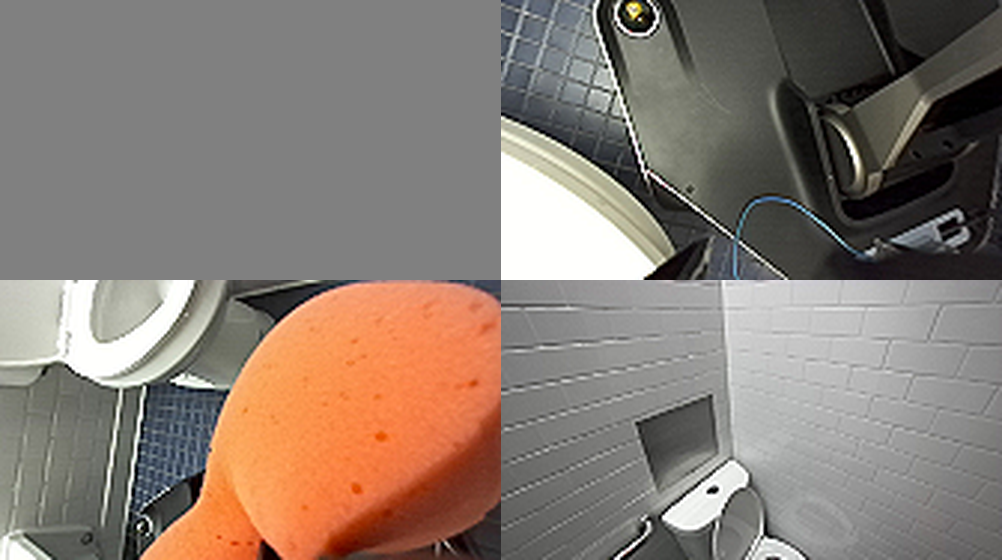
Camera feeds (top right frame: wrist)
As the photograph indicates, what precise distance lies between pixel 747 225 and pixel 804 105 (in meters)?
0.175

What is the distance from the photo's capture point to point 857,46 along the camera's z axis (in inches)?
17.23

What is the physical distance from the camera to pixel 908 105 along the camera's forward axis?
27.0 cm

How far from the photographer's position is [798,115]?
35.7 centimetres

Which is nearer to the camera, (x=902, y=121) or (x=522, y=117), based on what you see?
(x=902, y=121)

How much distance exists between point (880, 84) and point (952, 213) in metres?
0.237

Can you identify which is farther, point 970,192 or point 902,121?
point 970,192

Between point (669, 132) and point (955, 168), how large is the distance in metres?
0.428

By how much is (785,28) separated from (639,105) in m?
0.254

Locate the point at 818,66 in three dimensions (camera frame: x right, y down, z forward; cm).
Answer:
(11.2, -12.9, 42.5)

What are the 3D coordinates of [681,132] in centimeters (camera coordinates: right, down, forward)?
(-8.7, -2.0, 34.9)

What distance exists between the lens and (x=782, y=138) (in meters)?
0.372

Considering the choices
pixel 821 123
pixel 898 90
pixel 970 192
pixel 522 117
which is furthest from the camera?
pixel 522 117

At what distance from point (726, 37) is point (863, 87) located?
234 millimetres

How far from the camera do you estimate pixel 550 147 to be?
0.227 meters

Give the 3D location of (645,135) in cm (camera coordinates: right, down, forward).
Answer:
(-13.0, -1.6, 34.0)

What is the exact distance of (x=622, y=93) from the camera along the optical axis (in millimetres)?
336

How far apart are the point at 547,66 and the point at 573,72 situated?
52 mm

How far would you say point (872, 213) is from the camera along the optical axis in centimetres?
38.3

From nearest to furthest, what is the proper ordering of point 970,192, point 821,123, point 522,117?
point 821,123, point 970,192, point 522,117

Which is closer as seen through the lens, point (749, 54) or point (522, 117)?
point (749, 54)

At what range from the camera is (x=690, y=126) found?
35.2cm

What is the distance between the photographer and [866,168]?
1.035 ft
